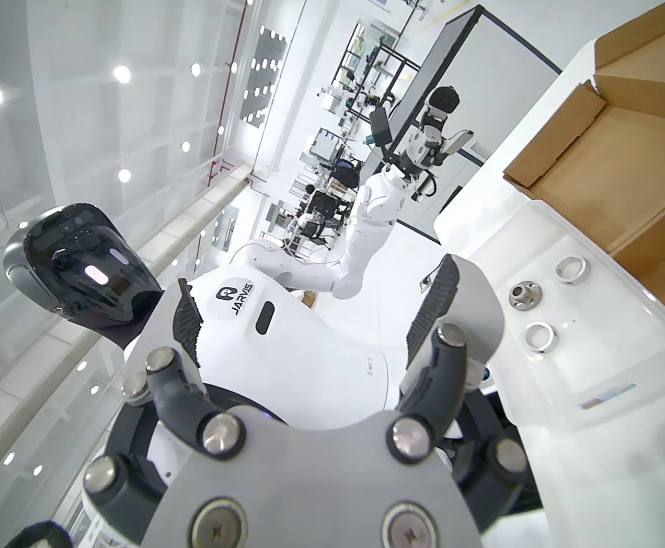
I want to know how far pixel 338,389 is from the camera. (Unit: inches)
16.7 inches
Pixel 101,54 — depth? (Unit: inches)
104.2 inches
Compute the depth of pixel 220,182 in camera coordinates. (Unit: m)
5.617 meters
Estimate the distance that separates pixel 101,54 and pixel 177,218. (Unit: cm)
271.1 centimeters
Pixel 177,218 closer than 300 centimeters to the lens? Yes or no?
no
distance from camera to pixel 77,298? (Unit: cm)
36.9 centimeters
